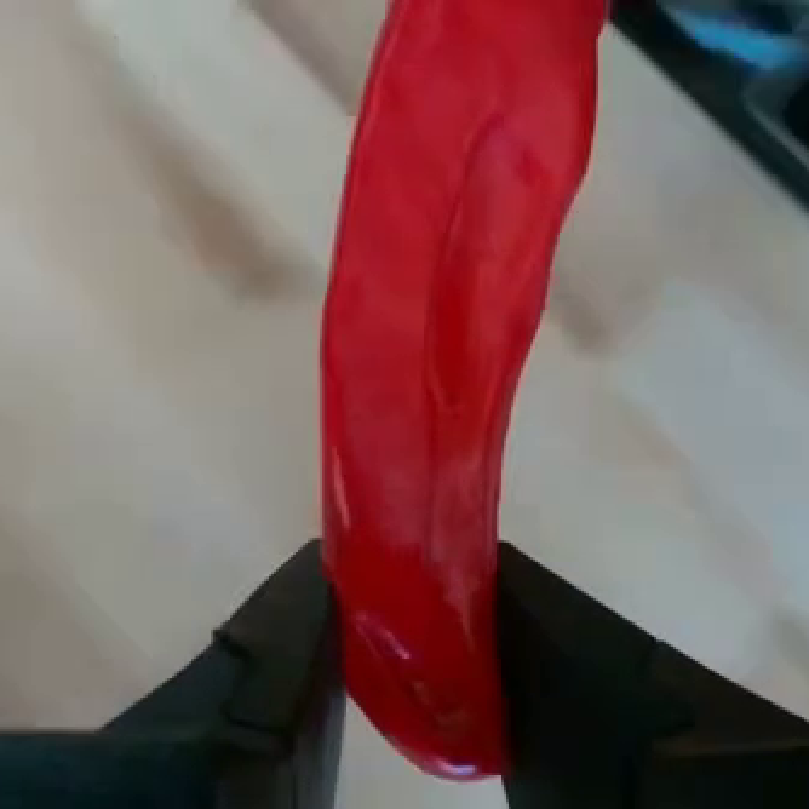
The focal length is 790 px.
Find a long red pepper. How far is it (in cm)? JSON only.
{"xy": [478, 100], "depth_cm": 7.9}
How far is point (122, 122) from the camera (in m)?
0.183
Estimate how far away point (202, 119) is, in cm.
18.8
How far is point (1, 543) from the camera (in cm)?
14.4
